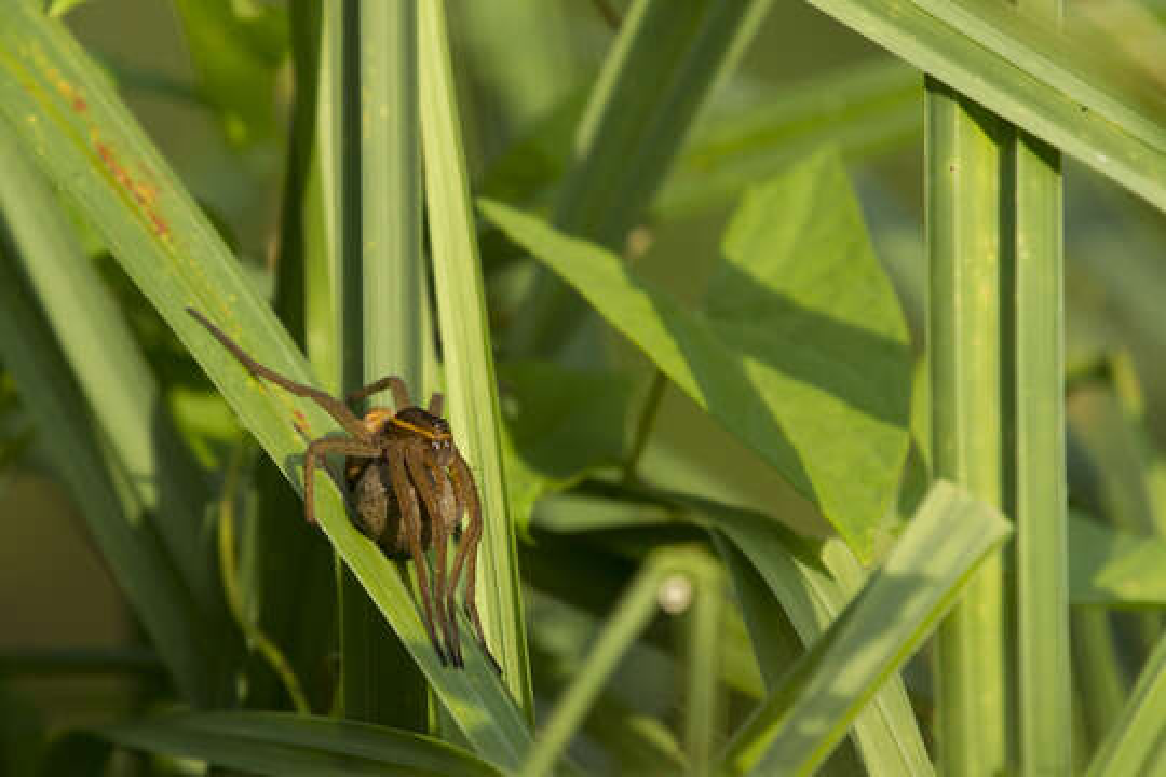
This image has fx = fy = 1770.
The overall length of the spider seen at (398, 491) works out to 1.8 inches.
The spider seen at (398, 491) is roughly 0.6 inches across.
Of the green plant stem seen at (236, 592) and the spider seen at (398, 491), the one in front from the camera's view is the spider.
